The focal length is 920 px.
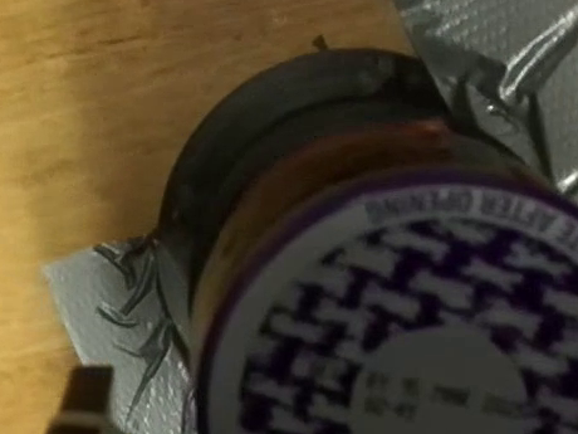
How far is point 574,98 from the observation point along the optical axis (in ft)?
0.822

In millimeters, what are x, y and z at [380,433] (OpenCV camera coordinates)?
(12, 29, 125)

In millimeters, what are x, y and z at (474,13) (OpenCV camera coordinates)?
(47, -52, 246)

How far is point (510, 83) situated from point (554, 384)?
0.138 m

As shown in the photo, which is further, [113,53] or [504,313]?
[113,53]

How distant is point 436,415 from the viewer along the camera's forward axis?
125mm

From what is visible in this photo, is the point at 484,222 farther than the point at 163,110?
No

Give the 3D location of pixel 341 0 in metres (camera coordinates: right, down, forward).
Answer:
(0.013, -0.056, 0.247)

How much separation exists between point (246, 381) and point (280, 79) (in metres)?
0.133

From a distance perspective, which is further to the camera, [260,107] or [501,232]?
[260,107]

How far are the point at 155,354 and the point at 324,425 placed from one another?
0.468 ft

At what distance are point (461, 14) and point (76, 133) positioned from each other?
0.106 metres

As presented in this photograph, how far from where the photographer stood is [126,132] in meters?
0.251

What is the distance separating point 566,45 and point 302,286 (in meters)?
0.153

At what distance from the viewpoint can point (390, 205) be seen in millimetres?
119

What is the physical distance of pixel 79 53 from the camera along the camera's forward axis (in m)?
0.247

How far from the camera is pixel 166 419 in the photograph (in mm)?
264

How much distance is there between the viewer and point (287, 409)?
125 millimetres

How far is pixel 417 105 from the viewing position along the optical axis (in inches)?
9.34

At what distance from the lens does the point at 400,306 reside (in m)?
0.122

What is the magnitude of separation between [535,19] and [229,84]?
8.0 cm
